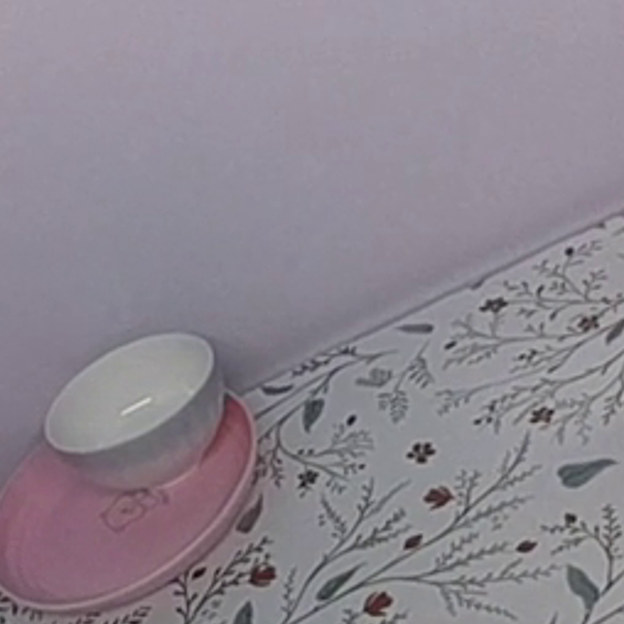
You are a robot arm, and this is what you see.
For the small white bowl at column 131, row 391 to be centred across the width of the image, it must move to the right.
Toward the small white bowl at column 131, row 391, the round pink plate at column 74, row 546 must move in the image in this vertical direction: up.
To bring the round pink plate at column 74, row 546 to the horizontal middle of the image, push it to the right.
